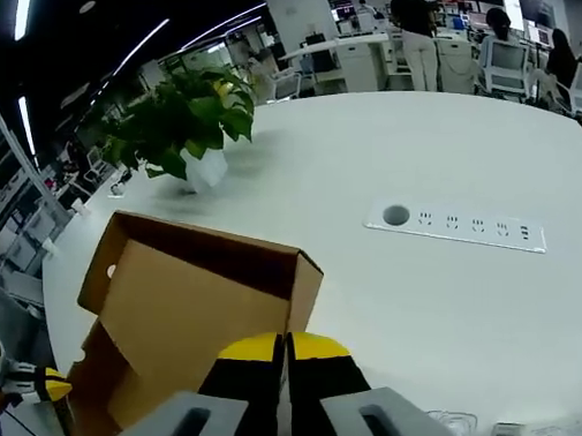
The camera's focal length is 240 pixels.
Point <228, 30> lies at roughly 4.427 m from the camera.
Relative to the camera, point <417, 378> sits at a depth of 0.178 m.
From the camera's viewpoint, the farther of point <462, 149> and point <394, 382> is point <462, 149>.
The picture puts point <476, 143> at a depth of 0.386 m.
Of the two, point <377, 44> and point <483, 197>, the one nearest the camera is point <483, 197>.
